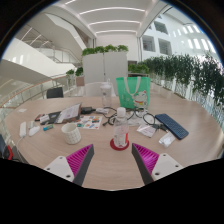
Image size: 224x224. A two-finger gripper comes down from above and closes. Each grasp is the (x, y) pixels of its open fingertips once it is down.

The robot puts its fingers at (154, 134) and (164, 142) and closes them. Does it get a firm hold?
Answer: No

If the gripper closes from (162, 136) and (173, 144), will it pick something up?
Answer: Yes

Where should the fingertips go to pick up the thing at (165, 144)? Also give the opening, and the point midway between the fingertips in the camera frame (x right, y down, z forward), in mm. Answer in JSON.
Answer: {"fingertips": [[159, 138], [170, 146]], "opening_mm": 77, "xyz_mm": [252, 150, 345]}

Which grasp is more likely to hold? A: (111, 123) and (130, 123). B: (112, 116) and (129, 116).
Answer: B

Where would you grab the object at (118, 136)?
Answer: [[115, 116], [127, 116]]

